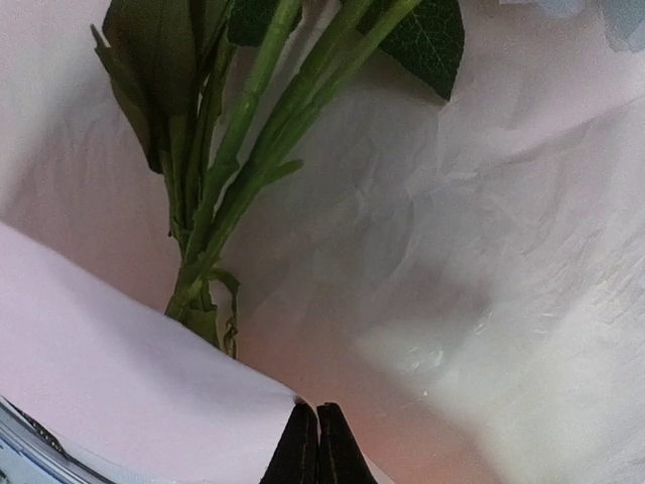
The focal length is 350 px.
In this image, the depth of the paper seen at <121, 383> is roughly 13.9 cm.
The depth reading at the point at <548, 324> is 10.0 cm.
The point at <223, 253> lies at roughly 10.9 cm from the camera.
